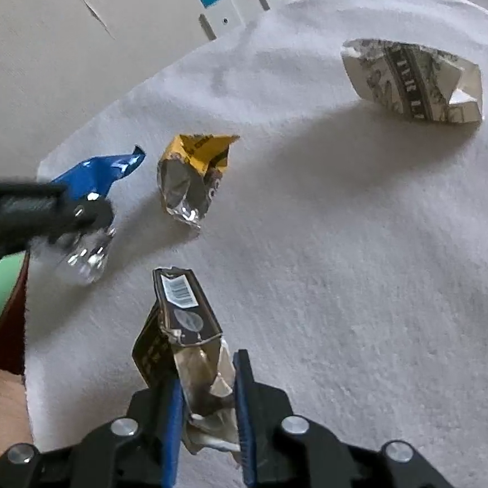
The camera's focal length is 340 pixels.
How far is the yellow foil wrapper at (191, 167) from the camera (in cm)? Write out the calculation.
Real size ≈ 5.6 cm
Edges: (170, 214), (206, 134)
Size in the image = √((206 - 170)² + (214 - 134)²) = 88 px
Distance = focal length × real size / size in the image = 340 × 5.6 / 88 = 21.6 cm
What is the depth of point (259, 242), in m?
0.194
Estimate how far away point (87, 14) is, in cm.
41.1
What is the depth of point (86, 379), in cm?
20.5
